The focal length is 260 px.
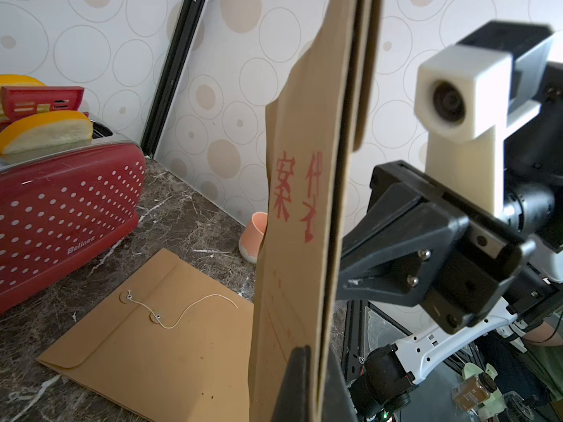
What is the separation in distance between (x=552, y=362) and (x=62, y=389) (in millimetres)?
1869

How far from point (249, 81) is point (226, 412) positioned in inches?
25.91

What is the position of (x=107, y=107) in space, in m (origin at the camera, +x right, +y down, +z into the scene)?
(-0.395, -0.222, 0.651)

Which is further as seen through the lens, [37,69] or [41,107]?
[37,69]

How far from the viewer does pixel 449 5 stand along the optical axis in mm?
501

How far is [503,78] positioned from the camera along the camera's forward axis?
3.73 inches

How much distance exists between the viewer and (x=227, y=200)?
82.5 cm

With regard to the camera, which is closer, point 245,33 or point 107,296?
point 107,296

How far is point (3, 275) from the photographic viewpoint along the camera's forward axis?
34.1 centimetres

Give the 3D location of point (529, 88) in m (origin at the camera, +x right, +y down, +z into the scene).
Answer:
(0.108, -0.050, 0.102)

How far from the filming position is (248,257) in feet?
2.12

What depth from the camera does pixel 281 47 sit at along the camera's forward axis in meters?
0.63

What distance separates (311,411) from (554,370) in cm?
188.1

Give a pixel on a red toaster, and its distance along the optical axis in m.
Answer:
(43,221), 0.344 m

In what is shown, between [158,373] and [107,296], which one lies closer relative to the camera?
[158,373]

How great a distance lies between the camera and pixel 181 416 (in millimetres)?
369

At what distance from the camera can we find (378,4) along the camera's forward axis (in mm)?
58

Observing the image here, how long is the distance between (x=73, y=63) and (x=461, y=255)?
687 millimetres
